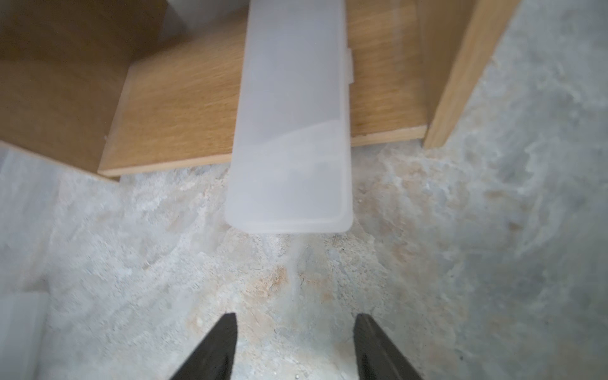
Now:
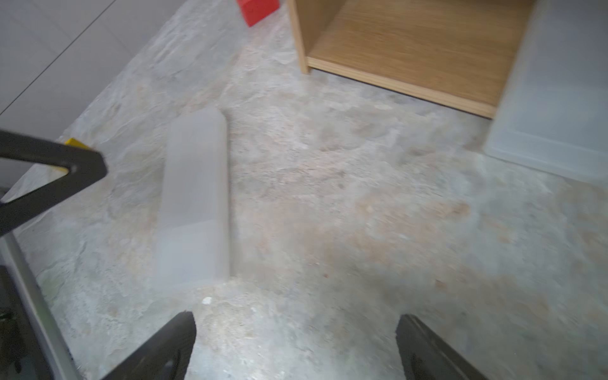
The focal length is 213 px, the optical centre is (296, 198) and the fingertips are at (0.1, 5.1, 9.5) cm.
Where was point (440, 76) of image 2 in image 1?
[208, 137]
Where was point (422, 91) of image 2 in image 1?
[202, 160]
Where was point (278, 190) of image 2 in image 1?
[114, 342]
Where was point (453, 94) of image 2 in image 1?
[223, 152]
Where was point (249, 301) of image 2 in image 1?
out of view
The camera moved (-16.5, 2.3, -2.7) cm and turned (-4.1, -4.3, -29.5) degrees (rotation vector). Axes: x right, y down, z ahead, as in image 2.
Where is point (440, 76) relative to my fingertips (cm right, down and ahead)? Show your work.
Match in image 1: (208, 137)
Lens distortion: small
Corrected for the turn = (208, 137) rotated by (4.1, 4.3, 29.5) degrees = (268, 90)
Shift in x = 268 − 440 = -172 px
Pixels from centre = 268 − 296 = -28 px
Depth = (focal length × move right − pixels from centre × move ahead) ÷ shift = (213 × (-16.5) − (-28) × (-2.7)) ÷ (-172) = (-3514.5 − 75.6) ÷ (-172) = -3590.1 ÷ (-172) = 20.9 cm
Right of the camera ≈ 14.2 cm
Down from the camera ≈ -11.2 cm
Offset = (right, down, depth) − fingertips = (14.2, -11.2, 20.9) − (0.1, 5.1, 9.5) = (14.1, -16.3, 11.4) cm
If I closed now, would that point be between the fingertips? no
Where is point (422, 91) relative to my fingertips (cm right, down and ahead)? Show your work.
Match in image 1: (202, 160)
Lens distortion: small
Corrected for the turn = (202, 160) rotated by (4.1, 4.3, 29.5) degrees = (252, 108)
Shift in x = 252 − 422 = -170 px
Pixels from centre = 252 − 296 = -44 px
Depth = (focal length × move right − pixels from centre × move ahead) ÷ shift = (213 × (-16.5) − (-44) × (-2.7)) ÷ (-170) = (-3514.5 − 118.8) ÷ (-170) = -3633.3 ÷ (-170) = 21.4 cm
Right of the camera ≈ 12.8 cm
Down from the camera ≈ -10.1 cm
Offset = (right, down, depth) − fingertips = (12.8, -10.1, 21.4) − (0.1, 5.1, 9.5) = (12.7, -15.2, 11.9) cm
If I closed now, would that point be between the fingertips? no
